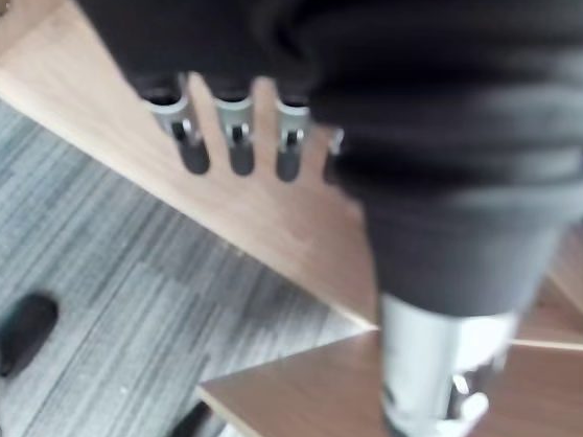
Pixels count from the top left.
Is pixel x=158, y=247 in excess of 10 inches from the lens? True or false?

True.

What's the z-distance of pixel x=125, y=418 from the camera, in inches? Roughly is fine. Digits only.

19

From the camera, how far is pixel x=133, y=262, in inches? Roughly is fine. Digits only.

21

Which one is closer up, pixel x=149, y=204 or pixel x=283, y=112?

pixel x=283, y=112

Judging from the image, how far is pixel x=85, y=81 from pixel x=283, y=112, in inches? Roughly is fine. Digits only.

20

